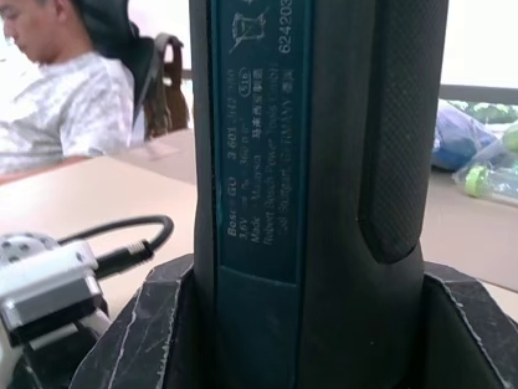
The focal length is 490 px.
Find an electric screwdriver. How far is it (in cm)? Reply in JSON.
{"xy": [317, 67], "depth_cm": 5.9}
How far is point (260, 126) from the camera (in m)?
0.063
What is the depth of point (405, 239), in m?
0.068
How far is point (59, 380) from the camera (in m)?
0.208
